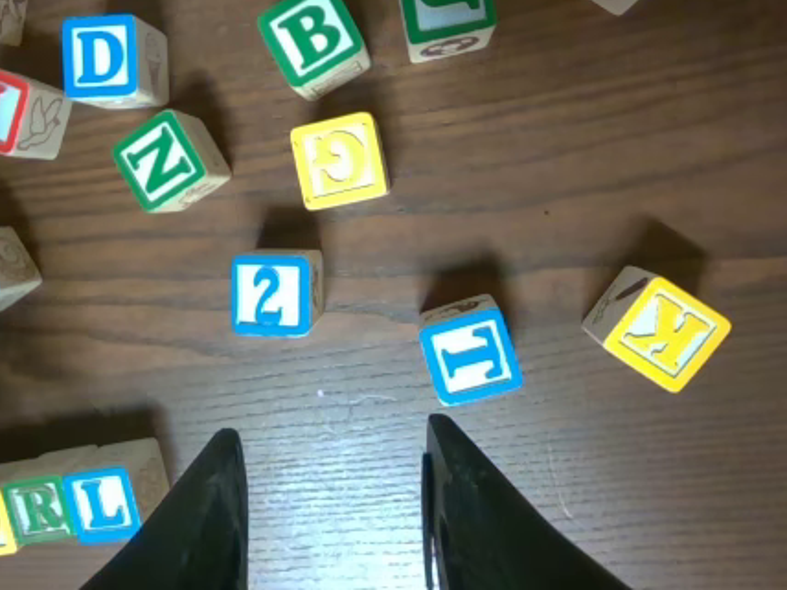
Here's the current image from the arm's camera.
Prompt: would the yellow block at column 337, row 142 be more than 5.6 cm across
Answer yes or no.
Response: no

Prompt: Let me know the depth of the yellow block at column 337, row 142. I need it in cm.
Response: 21.1

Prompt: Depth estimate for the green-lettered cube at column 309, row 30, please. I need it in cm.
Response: 20.9

